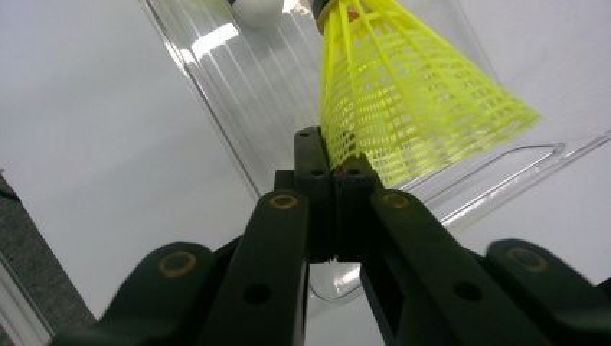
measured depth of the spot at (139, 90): 0.171 meters
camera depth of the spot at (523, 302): 0.055 meters
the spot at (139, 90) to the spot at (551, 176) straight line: 0.255 meters
